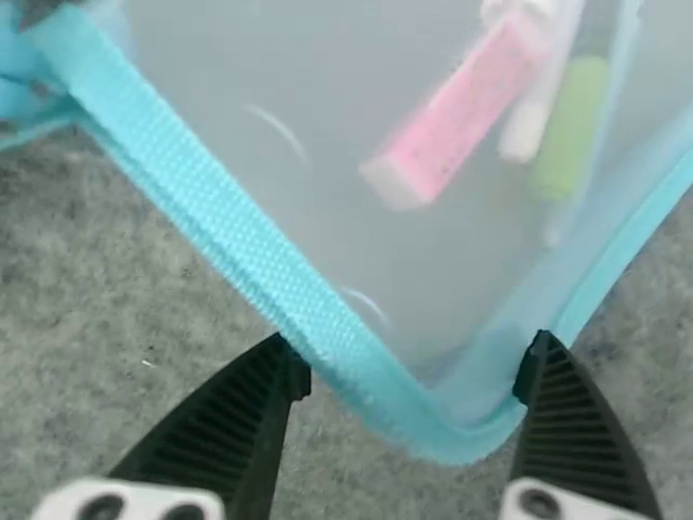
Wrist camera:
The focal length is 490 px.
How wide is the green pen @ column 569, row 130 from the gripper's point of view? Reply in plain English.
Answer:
The width across the green pen @ column 569, row 130 works out to 0.017 metres.
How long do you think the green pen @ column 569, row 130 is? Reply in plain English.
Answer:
Based on the photo, the length of the green pen @ column 569, row 130 is estimated at 0.050 metres.
